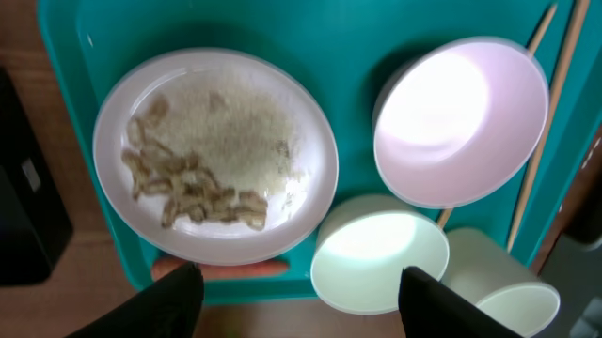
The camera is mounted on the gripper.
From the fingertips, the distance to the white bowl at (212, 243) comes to 21 centimeters.
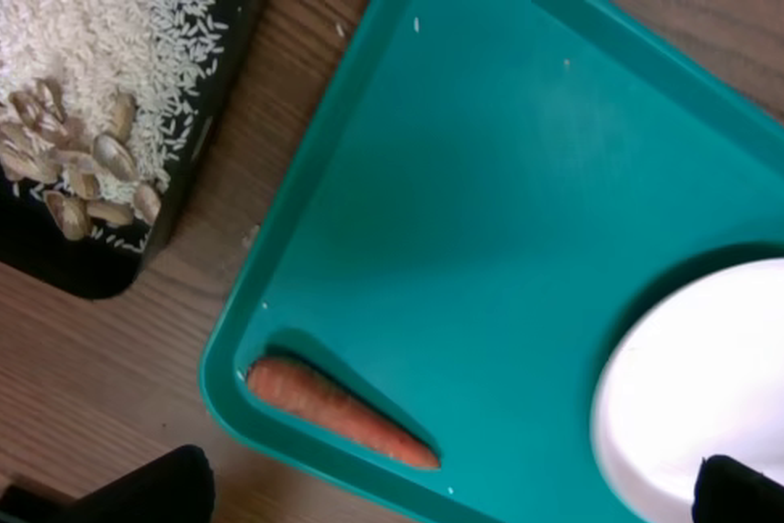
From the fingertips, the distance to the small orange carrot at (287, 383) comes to 21 centimeters.
